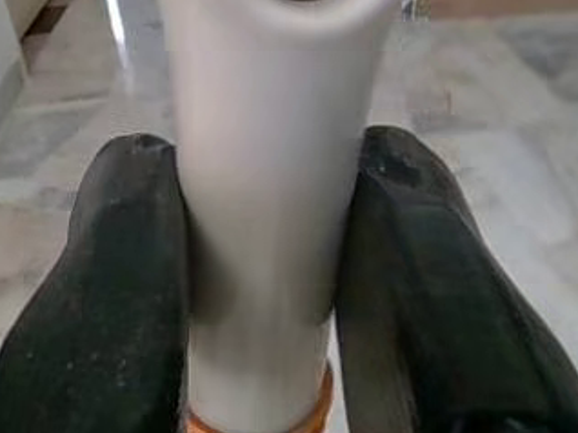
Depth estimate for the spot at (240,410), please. It's roughly 10.4 centimetres from the lens.
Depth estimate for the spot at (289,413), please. It's roughly 10.8 centimetres from the lens.
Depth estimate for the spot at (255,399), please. It's roughly 10.3 centimetres from the lens.
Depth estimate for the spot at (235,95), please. It's roughly 6.8 centimetres from the lens.
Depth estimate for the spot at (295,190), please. It's roughly 7.7 centimetres from the lens.
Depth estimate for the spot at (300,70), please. It's roughly 6.6 centimetres from the lens.
